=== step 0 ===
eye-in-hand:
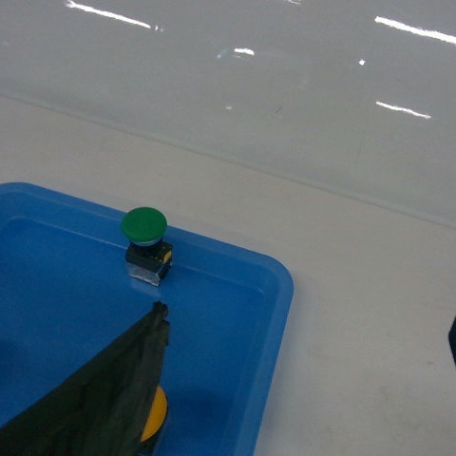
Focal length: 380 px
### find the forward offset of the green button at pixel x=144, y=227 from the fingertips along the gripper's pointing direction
Roughly 201mm

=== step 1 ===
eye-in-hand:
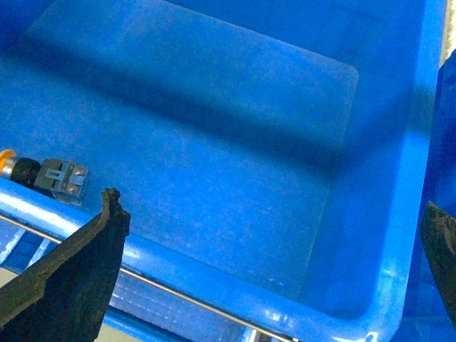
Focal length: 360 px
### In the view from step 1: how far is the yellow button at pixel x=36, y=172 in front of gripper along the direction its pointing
Roughly 174mm

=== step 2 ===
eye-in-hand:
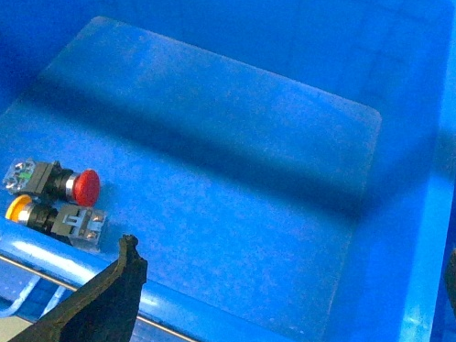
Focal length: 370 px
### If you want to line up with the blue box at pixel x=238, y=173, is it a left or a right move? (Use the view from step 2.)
Left

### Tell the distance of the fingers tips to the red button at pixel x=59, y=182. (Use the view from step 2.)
Roughly 304mm

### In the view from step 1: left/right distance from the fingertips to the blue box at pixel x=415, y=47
116mm to the right

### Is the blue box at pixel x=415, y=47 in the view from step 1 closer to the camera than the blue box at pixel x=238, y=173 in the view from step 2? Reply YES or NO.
YES

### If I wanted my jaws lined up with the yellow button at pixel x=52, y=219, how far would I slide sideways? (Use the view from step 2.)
192mm to the left

